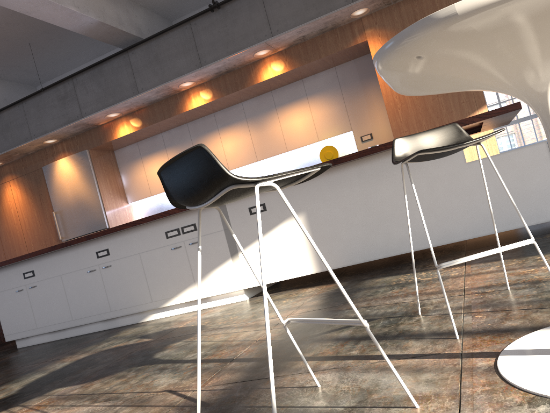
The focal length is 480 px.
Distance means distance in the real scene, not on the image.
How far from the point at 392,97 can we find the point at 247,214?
2.61m

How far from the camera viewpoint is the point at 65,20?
17.9ft

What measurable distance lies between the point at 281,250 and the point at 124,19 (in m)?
4.09

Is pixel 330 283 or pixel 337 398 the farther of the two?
pixel 330 283

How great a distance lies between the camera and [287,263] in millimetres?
4042

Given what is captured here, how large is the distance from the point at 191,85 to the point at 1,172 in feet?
12.9

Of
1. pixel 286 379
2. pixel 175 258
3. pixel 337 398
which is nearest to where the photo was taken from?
pixel 337 398

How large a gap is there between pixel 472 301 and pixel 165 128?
6.01m

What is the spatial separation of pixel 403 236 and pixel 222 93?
148 inches

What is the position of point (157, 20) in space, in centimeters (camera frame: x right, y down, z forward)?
(-199, -284, 687)

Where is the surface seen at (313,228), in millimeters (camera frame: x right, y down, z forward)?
(155, 98, 3934)

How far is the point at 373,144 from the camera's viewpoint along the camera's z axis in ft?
20.8

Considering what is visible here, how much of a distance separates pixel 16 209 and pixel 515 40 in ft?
28.0

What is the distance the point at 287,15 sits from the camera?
18.1 ft

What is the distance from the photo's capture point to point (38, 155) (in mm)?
7650

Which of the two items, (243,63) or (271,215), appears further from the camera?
(243,63)

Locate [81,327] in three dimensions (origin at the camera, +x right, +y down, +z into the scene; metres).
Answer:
(-2.23, 1.15, 4.96)

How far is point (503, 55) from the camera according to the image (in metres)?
1.16

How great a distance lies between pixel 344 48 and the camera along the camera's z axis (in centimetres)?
583

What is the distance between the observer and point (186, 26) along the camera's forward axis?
5.98m

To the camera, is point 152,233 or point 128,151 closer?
point 152,233

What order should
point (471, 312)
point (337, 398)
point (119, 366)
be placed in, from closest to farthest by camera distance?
point (337, 398) < point (471, 312) < point (119, 366)

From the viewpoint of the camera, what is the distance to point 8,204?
7965mm
